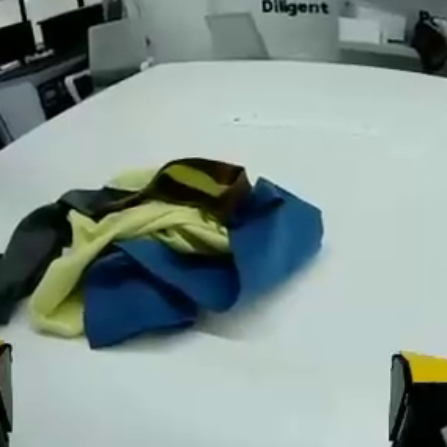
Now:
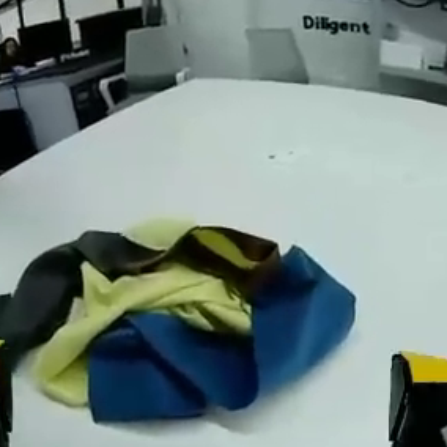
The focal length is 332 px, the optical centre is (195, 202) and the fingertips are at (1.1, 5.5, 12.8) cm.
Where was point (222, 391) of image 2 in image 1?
[209, 296]
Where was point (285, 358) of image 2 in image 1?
[264, 267]
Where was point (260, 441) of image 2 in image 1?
[250, 344]
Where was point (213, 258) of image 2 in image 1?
[187, 191]
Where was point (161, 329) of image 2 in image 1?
[147, 251]
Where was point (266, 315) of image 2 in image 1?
[242, 233]
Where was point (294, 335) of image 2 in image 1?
[269, 248]
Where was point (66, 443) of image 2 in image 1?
[65, 372]
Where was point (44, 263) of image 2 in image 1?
[34, 219]
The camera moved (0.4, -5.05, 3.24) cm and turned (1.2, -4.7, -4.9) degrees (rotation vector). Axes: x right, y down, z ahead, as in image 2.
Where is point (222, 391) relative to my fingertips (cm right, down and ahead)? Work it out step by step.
In image 1: (209, 296)
Lens distortion: too large to triangulate
Depth ≈ 19.3 cm
Right of the camera ≈ 1.8 cm
Down from the camera ≈ 12.4 cm
Offset = (right, down, depth) − fingertips = (1.8, 12.4, 19.3) − (1.1, 5.5, 12.8) = (0.7, 6.9, 6.5) cm
Between the fingers? no
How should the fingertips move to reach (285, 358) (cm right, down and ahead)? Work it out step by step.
In image 1: (264, 267)
Lens distortion: too large to triangulate
Depth ≈ 19.3 cm
Right of the camera ≈ 5.9 cm
Down from the camera ≈ 10.1 cm
Offset = (right, down, depth) − fingertips = (5.9, 10.1, 19.3) − (1.1, 5.5, 12.8) = (4.8, 4.6, 6.5) cm
Between the fingers? no
